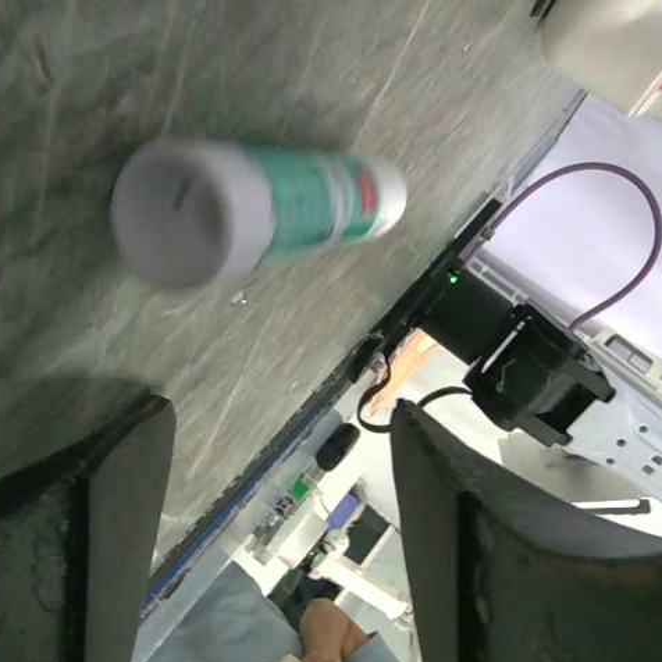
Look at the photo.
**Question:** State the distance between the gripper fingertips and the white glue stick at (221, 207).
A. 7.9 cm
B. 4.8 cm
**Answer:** A

